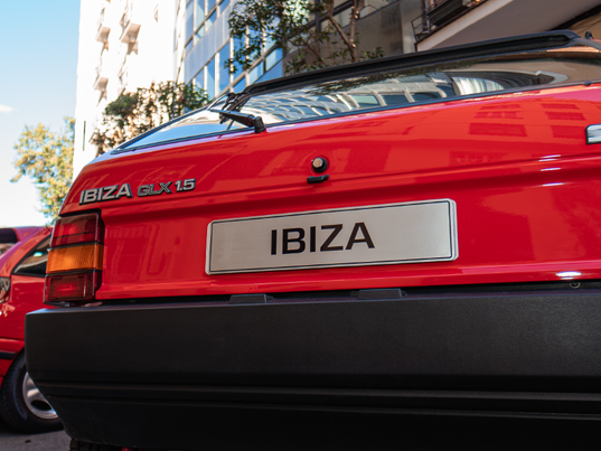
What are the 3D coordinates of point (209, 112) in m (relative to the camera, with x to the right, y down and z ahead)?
(-0.28, -0.37, 2.28)

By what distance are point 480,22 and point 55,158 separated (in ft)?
122

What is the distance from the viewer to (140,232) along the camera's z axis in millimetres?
1885

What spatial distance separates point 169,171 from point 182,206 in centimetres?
12

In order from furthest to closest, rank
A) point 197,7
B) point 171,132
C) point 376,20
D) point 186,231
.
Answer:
1. point 197,7
2. point 376,20
3. point 171,132
4. point 186,231

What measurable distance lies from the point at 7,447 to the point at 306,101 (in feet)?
11.6

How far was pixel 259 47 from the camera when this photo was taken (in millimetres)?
10084

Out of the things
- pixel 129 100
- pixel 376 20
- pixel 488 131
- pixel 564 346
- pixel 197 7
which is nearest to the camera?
pixel 564 346

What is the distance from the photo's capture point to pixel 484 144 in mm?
1460

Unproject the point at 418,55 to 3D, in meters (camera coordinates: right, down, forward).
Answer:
(0.39, -0.56, 2.18)

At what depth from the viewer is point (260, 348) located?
5.01 feet

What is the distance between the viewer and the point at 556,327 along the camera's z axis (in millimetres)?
1228

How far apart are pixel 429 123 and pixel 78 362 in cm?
106

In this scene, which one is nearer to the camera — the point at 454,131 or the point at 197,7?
the point at 454,131

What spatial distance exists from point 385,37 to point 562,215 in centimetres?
1245

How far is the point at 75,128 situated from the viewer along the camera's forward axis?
49375 mm

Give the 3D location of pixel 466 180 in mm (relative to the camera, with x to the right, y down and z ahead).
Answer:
(373, -101, 1457)

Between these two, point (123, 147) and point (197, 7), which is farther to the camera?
point (197, 7)

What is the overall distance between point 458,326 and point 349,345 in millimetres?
243

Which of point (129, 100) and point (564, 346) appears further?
point (129, 100)

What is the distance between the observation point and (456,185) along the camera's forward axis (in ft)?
4.82

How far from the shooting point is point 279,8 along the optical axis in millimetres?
10010

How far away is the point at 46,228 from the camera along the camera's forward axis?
5.71 metres
